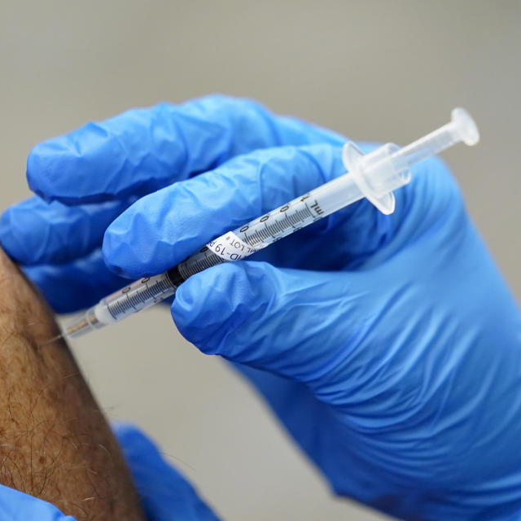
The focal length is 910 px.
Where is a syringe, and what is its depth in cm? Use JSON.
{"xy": [286, 219], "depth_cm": 22.1}
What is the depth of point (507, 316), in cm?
25.4
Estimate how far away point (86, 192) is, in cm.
23.7
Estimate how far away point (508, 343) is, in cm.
25.1
